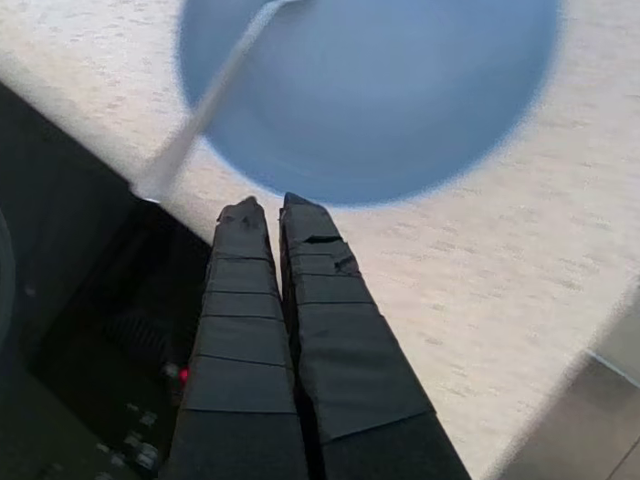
Question: How far away from the viewer does the plate @ 399,91 sit in cm?
Answer: 33.4 cm

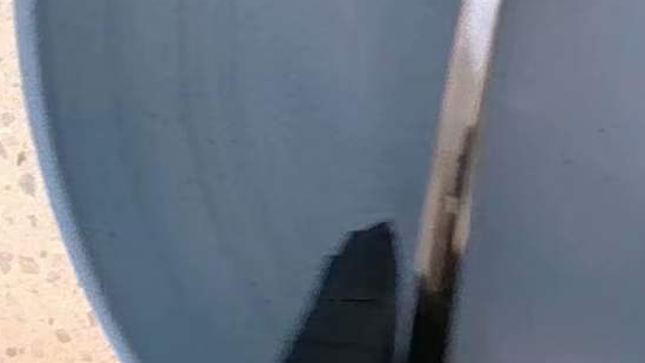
Question: How far away from the viewer does the spoon @ 470,21 sit in cm?
Answer: 12.2 cm

